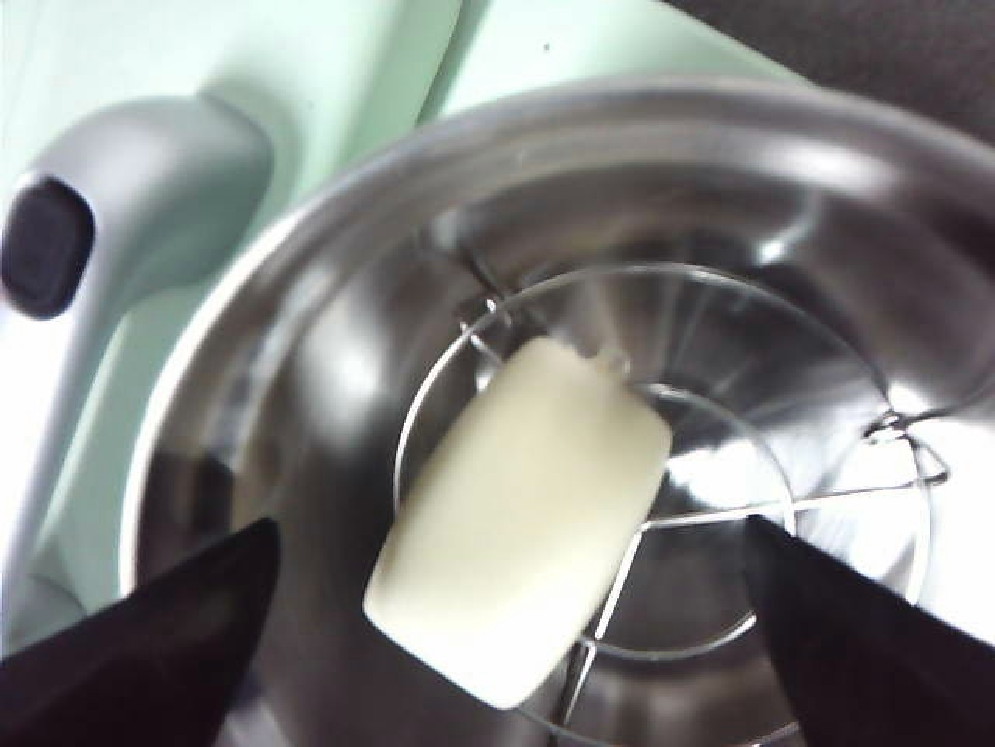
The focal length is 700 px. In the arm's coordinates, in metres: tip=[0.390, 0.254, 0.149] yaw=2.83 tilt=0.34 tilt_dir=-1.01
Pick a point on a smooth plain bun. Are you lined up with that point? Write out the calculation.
Smooth plain bun: at (520, 514)
Spot straight below the gripper: (515, 539)
Offset right in the image ≈ 0.003 m
Offset up in the image ≈ 0.008 m
Image right, in the arm's axes = (cos(yaw), sin(yaw)) = (cos(2.83), sin(2.83)) = (-0.952, 0.307)
Image up, in the arm's axes = (-sin(yaw), cos(yaw)) = (-0.307, -0.952)
Move = offset right * image right + offset up * image up = 0.003 * (-0.952, 0.307) + 0.008 * (-0.307, -0.952) = (-0.005, -0.007) m
Target = tip + move = (0.390, 0.254) + (-0.005, -0.007) = (0.385, 0.247) m
Distance to move = sqrt((-0.005)^2 + (-0.007)^2) = 0.009 m
Lined up (within 0.02 m)? 0.009 < 0.02, so yes
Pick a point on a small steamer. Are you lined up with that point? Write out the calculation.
Small steamer: at (653, 131)
Spot straight below the gripper: (515, 539)
Offset right in the image ≈ 0.021 m
Offset up in the image ≈ 0.067 m
Image right, in the arm's axes = (cos(yaw), sin(yaw)) = (cos(2.83), sin(2.83)) = (-0.952, 0.307)
Image up, in the arm's axes = (-sin(yaw), cos(yaw)) = (-0.307, -0.952)
Move = offset right * image right + offset up * image up = 0.021 * (-0.952, 0.307) + 0.067 * (-0.307, -0.952) = (-0.041, -0.057) m
Target = tip + move = (0.390, 0.254) + (-0.041, -0.057) = (0.349, 0.197) m
Distance to move = sqrt((-0.041)^2 + (-0.057)^2) = 0.070 m
Lined up (within 0.02 m)? 0.070 >= 0.02, so no
